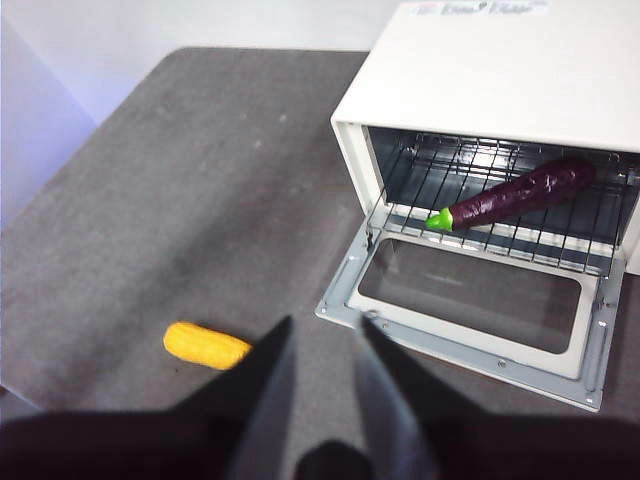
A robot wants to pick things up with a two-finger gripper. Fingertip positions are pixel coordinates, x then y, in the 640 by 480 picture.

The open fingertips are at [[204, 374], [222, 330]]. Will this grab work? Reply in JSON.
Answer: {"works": true}

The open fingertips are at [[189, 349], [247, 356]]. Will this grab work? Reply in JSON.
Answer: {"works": false, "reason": "finger_hits_object"}

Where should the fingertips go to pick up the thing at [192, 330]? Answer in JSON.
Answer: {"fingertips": [[196, 374], [220, 328]]}

